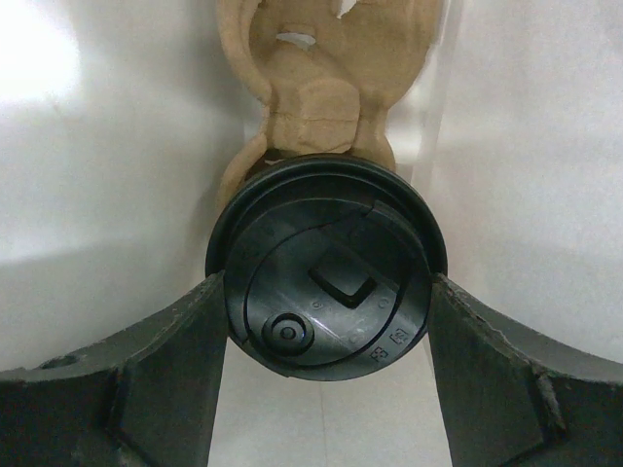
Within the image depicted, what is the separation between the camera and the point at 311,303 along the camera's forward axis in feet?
0.468

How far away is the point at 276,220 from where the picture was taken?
133 millimetres

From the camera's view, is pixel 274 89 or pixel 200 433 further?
pixel 274 89

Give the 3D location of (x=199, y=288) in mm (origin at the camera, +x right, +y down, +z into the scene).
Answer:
(-33, 16, 125)

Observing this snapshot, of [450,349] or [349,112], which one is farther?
[349,112]

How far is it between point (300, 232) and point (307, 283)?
0.060ft

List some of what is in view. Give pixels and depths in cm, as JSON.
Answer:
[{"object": "cardboard carrier", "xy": [322, 59], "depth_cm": 16.9}, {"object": "takeout coffee", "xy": [326, 263], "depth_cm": 13.7}]

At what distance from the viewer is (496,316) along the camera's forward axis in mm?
99

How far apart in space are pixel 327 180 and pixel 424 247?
4.1 centimetres

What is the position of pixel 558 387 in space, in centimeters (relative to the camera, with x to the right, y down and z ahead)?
(3.6, 2.2, 5.8)

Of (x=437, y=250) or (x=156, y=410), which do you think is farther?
(x=437, y=250)

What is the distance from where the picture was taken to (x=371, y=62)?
17.0 centimetres

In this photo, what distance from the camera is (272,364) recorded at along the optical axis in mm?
151

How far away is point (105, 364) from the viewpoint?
73mm

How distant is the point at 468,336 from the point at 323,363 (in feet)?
0.217

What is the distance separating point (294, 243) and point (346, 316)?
3.2 cm

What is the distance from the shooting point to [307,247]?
136mm

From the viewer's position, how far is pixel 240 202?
0.140 meters
